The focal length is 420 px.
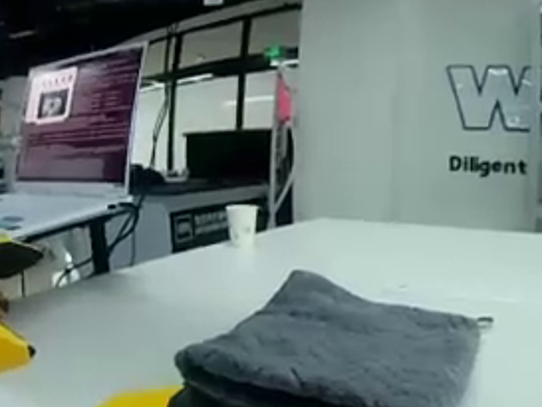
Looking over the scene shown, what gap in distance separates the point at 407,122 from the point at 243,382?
279.8 centimetres

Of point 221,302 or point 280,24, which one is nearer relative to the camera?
point 221,302

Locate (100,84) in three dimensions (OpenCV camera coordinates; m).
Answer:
(-0.311, -0.198, 0.674)

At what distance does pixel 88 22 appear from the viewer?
2.200 feet

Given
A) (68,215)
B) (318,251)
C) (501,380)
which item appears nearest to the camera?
(501,380)

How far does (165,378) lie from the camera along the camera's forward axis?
36.6 cm

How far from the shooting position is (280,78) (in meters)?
2.96

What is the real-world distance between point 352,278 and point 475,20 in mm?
2600

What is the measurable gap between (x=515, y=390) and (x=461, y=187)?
2605mm

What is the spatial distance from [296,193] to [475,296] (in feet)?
8.72

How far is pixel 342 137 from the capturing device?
9.715 ft

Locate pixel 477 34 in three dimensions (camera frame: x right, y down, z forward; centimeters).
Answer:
(134.4, -119.5, 248.0)

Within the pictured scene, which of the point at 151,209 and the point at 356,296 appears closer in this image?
the point at 356,296

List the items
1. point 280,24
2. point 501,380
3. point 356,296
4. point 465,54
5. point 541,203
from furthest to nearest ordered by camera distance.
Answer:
point 280,24, point 465,54, point 541,203, point 356,296, point 501,380

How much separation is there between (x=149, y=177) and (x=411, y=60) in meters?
2.00

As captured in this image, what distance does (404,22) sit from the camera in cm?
272.5

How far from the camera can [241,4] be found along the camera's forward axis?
13.375 feet

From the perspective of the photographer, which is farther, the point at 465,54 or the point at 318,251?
the point at 465,54

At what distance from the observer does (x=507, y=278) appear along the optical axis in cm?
59.9

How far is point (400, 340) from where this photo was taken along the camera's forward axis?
1.191ft

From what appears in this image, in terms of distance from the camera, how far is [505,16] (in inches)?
92.82

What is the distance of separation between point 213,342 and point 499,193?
268.5 centimetres

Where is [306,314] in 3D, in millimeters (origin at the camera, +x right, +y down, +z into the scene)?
(31, 105, 392)
